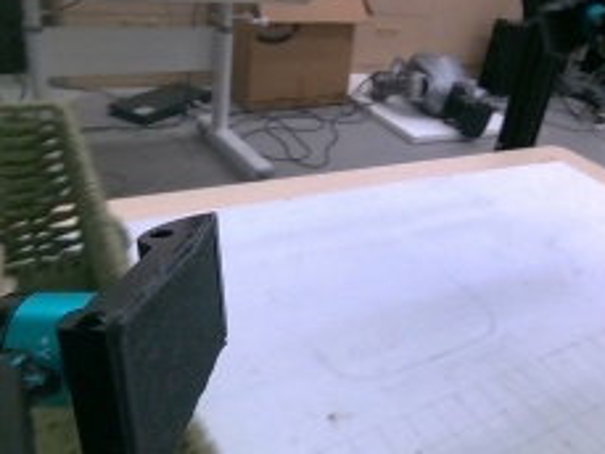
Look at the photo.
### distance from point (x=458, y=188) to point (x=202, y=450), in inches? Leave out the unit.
19.4

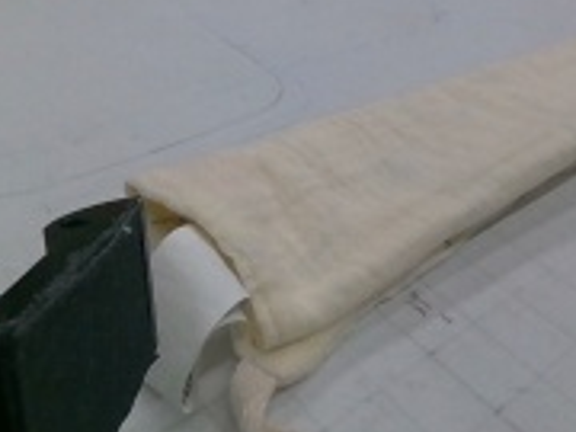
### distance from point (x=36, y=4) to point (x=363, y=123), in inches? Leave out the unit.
7.8

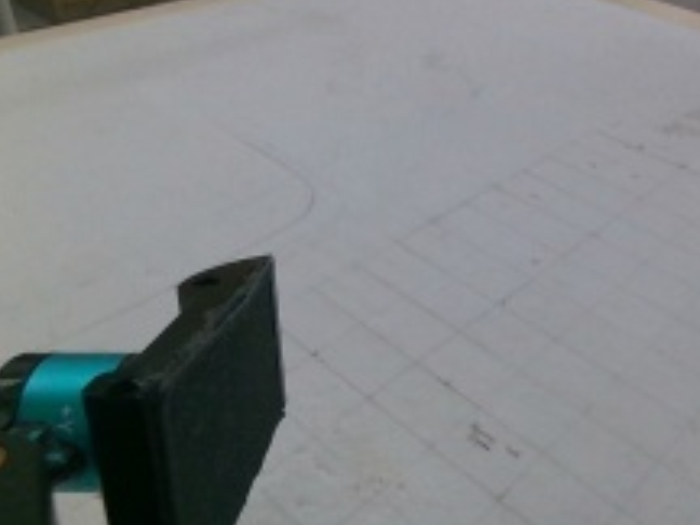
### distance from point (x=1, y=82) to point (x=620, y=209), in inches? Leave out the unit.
11.9

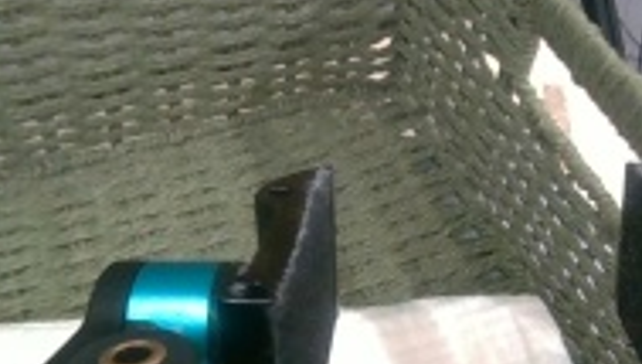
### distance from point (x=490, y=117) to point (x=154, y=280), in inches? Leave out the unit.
8.6

